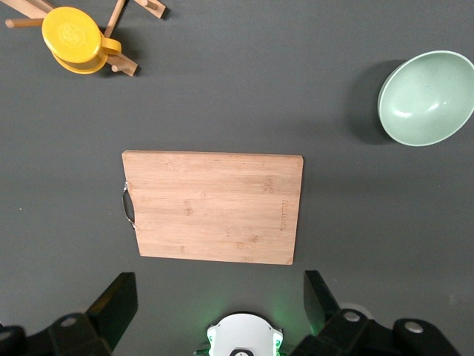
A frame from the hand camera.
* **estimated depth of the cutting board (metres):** 0.559
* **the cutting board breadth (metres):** 0.325
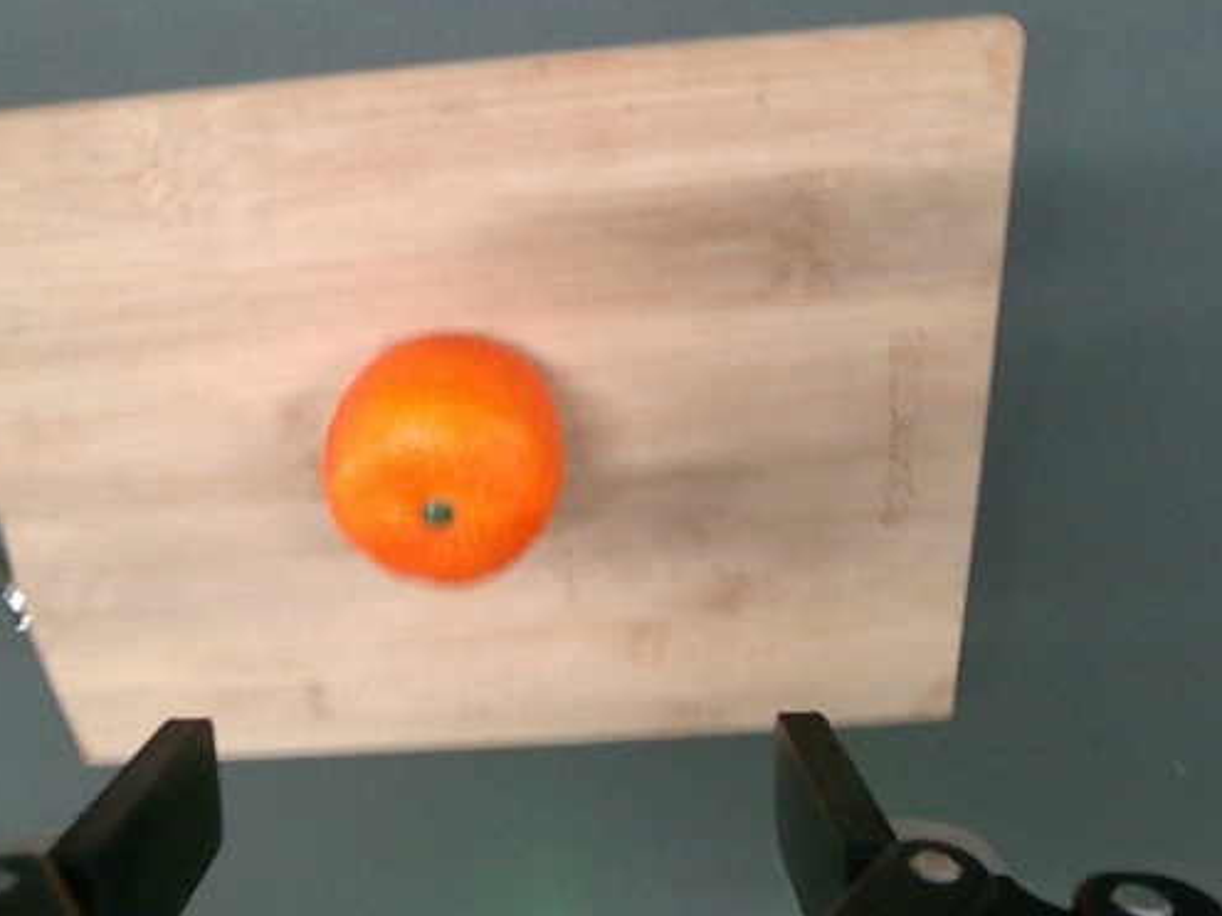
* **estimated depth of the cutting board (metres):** 0.274
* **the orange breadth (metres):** 0.064
